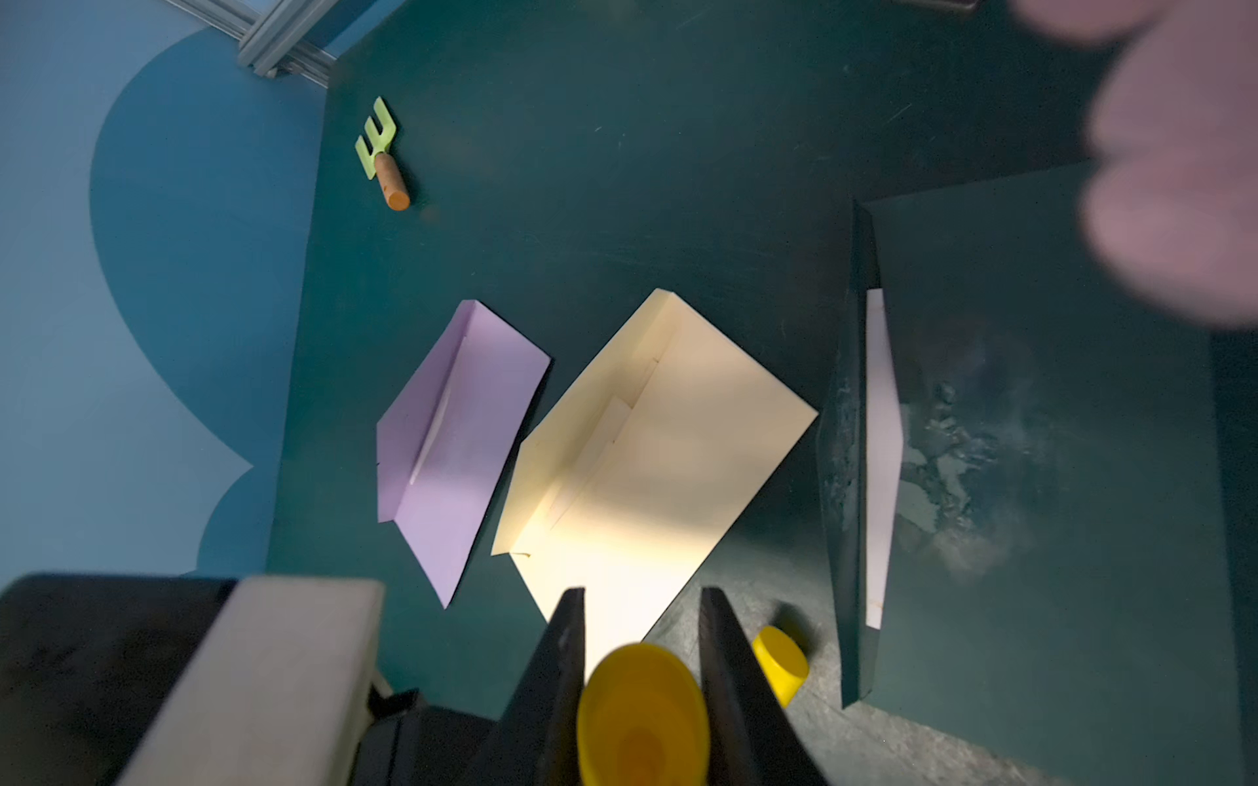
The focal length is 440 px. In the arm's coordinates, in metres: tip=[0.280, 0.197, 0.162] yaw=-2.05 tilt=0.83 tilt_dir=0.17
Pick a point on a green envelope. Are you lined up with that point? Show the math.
Green envelope: pixel (1022, 441)
Where the gripper would land if it went straight down: (652, 621)
Offset right in the picture ≈ 0.084 m
Offset up in the picture ≈ 0.037 m
Picture right, in the arm's axes = (cos(yaw), sin(yaw)) = (cos(-2.05), sin(-2.05)) = (-0.461, -0.887)
Picture up, in the arm's axes = (-sin(yaw), cos(yaw)) = (0.887, -0.461)
Move = offset right × picture right + offset up × picture up = 0.084 × (-0.461, -0.887) + 0.037 × (0.887, -0.461) = (-0.006, -0.092) m
Goal = tip + move = (0.280, 0.197) + (-0.006, -0.092) = (0.274, 0.105) m
Length of the move = √((-0.006)² + (-0.092)²) = 0.092 m
Lined up (within 0.02 m)? 0.092 ≥ 0.02, so no
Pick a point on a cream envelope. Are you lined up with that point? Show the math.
Cream envelope: pixel (653, 464)
Where the gripper would land if it went straight down: (652, 621)
Offset right in the picture ≈ -0.093 m
Offset up in the picture ≈ 0.025 m
Picture right, in the arm's axes = (cos(yaw), sin(yaw)) = (cos(-2.05), sin(-2.05)) = (-0.461, -0.887)
Picture up, in the arm's axes = (-sin(yaw), cos(yaw)) = (0.887, -0.461)
Move = offset right × picture right + offset up × picture up = -0.093 × (-0.461, -0.887) + 0.025 × (0.887, -0.461) = (0.065, 0.071) m
Goal = tip + move = (0.280, 0.197) + (0.065, 0.071) = (0.345, 0.268) m
Length of the move = √(0.065² + 0.071²) = 0.096 m
Lined up (within 0.02 m)? 0.096 ≥ 0.02, so no
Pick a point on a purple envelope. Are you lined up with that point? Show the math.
Purple envelope: pixel (456, 441)
Where the gripper would land if it went straight down: (652, 621)
Offset right in the picture ≈ -0.295 m
Offset up in the picture ≈ 0.039 m
Picture right, in the arm's axes = (cos(yaw), sin(yaw)) = (cos(-2.05), sin(-2.05)) = (-0.461, -0.887)
Picture up, in the arm's axes = (-sin(yaw), cos(yaw)) = (0.887, -0.461)
Move = offset right × picture right + offset up × picture up = -0.295 × (-0.461, -0.887) + 0.039 × (0.887, -0.461) = (0.171, 0.244) m
Goal = tip + move = (0.280, 0.197) + (0.171, 0.244) = (0.451, 0.441) m
Length of the move = √(0.171² + 0.244²) = 0.298 m
Lined up (within 0.02 m)? 0.298 ≥ 0.02, so no
